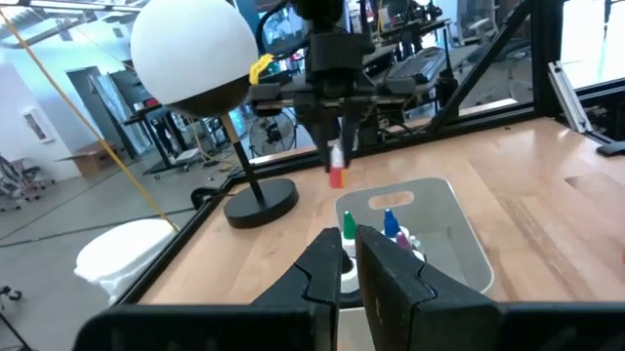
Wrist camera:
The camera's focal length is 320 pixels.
Q1. would 9.8cm of forward travel leave the gripper short of the red-orange bottle seen at column 336, row 168
A1. Yes

